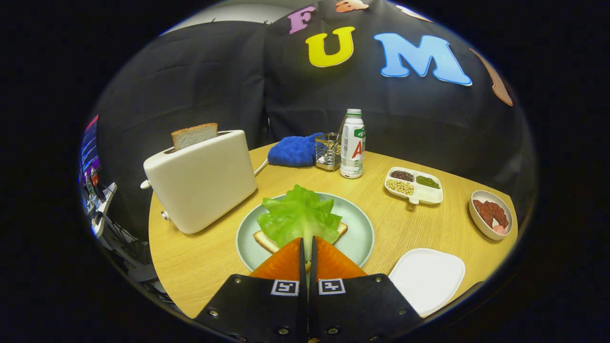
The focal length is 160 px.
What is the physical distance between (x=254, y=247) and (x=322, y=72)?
0.835m

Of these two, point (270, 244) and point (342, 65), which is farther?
point (342, 65)

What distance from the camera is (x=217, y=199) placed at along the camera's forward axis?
0.863ft

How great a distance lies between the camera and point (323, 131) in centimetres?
77.4

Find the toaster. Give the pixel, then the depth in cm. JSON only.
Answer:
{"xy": [202, 178], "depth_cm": 22.6}

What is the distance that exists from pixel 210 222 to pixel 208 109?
3.011 feet

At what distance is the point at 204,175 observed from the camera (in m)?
0.227

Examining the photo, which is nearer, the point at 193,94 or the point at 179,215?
the point at 179,215

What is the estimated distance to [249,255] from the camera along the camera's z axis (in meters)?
0.183

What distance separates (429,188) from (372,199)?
169 mm

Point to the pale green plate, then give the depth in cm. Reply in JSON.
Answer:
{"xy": [357, 233], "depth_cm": 22.9}

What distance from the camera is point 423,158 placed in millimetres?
469

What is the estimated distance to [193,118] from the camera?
71.3cm

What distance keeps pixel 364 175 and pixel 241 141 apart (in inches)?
13.49

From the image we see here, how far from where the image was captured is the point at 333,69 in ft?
1.820

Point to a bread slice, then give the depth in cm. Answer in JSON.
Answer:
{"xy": [267, 241], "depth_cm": 19.6}

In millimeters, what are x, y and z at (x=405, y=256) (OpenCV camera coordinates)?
(142, 132, 169)

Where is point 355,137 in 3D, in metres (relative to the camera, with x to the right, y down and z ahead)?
(0.113, -0.114, 0.362)

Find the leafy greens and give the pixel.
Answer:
[299, 216]

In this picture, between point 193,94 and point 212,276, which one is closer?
point 212,276

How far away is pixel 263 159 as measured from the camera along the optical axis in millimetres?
579
